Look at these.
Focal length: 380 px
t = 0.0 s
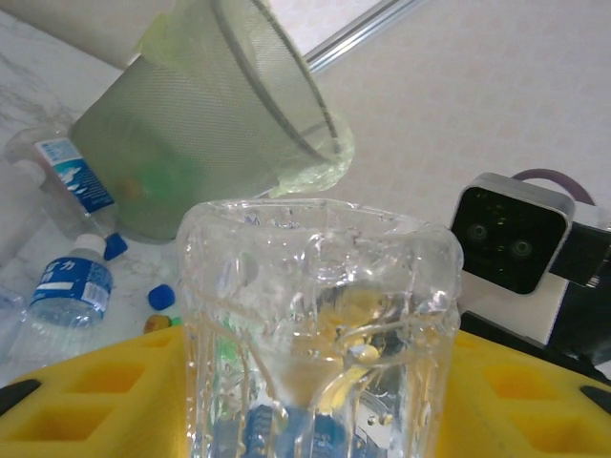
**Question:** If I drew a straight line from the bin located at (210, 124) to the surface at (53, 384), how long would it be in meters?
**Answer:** Around 0.35 metres

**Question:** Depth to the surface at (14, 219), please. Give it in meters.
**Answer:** Around 0.36 metres

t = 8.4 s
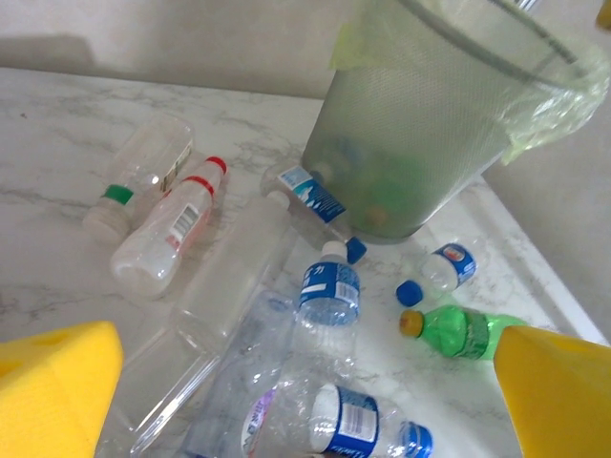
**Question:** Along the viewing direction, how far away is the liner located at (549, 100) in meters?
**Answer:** Around 0.33 metres

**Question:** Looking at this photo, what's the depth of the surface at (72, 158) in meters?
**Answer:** Around 0.43 metres

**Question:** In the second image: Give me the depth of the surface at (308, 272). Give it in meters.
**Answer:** Around 0.41 metres

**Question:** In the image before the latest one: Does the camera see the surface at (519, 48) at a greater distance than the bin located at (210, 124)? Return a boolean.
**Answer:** True

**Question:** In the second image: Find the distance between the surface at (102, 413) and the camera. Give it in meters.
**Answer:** Around 0.09 metres

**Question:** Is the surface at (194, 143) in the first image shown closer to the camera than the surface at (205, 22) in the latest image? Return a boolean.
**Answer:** True

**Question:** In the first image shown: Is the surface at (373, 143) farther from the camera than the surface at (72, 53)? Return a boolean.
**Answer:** True

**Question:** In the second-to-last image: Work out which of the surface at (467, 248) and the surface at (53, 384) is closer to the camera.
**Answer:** The surface at (53, 384)

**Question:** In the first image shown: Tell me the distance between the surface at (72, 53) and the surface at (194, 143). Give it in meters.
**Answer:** Around 0.34 metres

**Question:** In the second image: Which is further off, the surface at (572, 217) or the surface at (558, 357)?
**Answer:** The surface at (572, 217)

